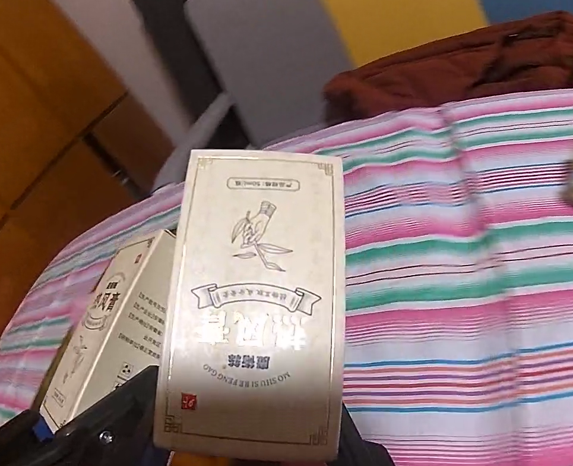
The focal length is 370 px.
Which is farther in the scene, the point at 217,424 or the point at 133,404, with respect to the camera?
the point at 133,404

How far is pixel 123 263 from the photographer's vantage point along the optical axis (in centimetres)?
15.2

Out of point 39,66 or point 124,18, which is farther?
point 124,18

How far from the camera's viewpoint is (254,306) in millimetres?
89

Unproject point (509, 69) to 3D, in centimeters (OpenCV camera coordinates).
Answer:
(49.6, -39.2, 64.6)

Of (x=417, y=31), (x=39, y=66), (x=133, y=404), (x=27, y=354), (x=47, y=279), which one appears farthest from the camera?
(x=39, y=66)

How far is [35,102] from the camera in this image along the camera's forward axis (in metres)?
0.936

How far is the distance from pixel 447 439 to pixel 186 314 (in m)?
0.159

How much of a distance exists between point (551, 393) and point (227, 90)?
3.479ft

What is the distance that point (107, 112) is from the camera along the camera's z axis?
1.224 metres

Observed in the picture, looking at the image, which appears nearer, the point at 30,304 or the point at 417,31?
the point at 30,304

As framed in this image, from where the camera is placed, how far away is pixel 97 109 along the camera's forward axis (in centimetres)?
117.9

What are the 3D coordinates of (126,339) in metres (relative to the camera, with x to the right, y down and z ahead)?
(-0.062, 0.040, 0.129)

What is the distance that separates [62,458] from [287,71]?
100.4cm

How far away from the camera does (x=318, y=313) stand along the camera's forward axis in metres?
0.089

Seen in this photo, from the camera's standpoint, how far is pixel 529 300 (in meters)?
0.193

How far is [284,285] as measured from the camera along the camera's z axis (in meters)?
0.092

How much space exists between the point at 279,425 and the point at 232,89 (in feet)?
3.486

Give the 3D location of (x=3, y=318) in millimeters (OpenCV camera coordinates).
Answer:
(-722, 181, 713)

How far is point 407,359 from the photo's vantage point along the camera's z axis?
0.206 meters

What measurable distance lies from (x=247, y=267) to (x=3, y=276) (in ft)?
3.216

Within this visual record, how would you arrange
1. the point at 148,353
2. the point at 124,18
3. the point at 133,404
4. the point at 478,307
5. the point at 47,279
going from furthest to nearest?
the point at 124,18
the point at 47,279
the point at 478,307
the point at 148,353
the point at 133,404

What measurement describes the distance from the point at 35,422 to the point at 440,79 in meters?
0.887
